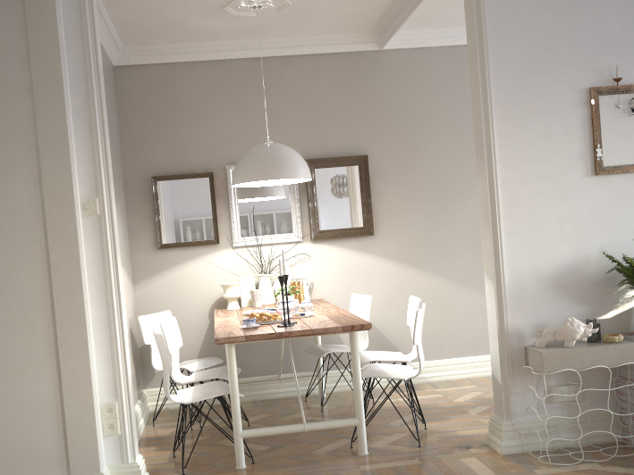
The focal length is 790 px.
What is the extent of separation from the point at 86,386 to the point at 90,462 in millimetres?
381

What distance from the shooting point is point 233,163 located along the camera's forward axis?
20.3 feet

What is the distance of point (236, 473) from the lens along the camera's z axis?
423 centimetres

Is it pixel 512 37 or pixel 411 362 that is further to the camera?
pixel 411 362

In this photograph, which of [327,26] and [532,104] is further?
[327,26]

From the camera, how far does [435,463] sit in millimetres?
4132

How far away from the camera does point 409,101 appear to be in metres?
6.37

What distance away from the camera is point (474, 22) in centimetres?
425

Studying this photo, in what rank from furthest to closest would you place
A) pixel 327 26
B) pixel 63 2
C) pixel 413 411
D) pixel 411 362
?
pixel 411 362, pixel 327 26, pixel 413 411, pixel 63 2

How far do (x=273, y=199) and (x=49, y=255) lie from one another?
2.62 metres

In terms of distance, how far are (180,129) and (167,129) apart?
0.31 ft

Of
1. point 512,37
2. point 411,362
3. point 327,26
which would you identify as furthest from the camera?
point 411,362

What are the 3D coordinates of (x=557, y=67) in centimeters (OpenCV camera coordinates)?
(128, -90, 429)

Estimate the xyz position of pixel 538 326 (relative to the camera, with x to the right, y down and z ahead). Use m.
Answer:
(1.19, 0.48, 4.27)

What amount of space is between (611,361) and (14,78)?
3.24 m

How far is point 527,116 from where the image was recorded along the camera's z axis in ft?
14.0

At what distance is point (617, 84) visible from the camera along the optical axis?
14.2 feet

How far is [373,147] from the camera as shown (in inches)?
249

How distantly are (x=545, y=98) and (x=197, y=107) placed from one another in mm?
2854

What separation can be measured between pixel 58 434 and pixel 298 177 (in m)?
2.16

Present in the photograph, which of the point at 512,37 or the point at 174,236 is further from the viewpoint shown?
the point at 174,236

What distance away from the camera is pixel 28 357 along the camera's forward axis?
380 centimetres

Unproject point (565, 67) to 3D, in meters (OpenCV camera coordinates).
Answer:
(1.32, -0.90, 4.30)
